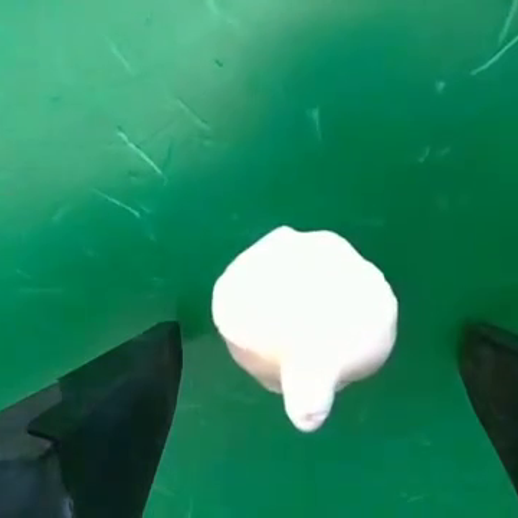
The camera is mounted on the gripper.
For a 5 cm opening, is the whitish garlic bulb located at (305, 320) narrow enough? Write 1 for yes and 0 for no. 1
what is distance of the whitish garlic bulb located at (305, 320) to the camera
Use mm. 85 mm.
